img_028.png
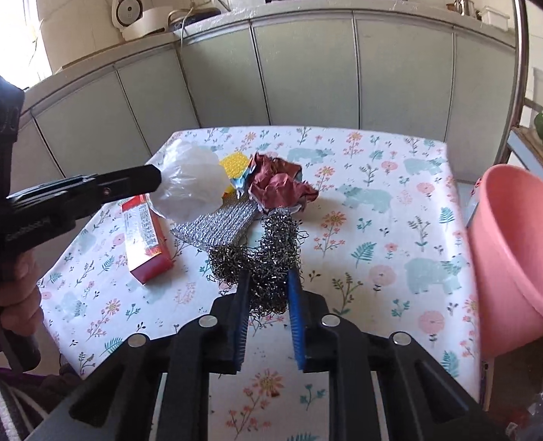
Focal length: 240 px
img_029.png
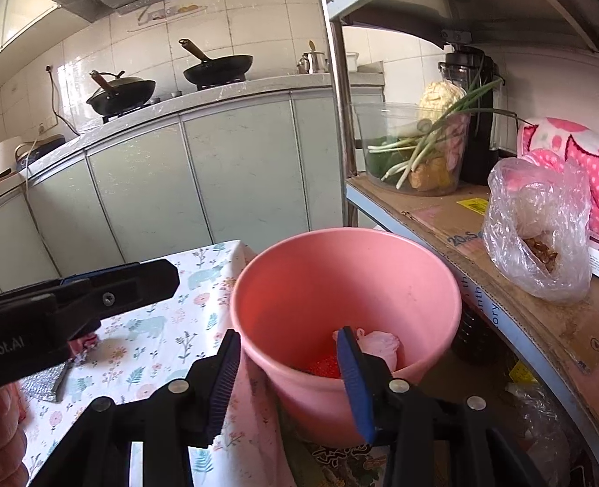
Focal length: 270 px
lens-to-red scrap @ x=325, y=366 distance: 0.379 m.
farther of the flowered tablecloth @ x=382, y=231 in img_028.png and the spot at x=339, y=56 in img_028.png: The spot at x=339, y=56 in img_028.png.
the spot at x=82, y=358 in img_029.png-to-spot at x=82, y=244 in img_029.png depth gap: 0.648 m.
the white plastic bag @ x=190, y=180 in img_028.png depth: 0.142 m.
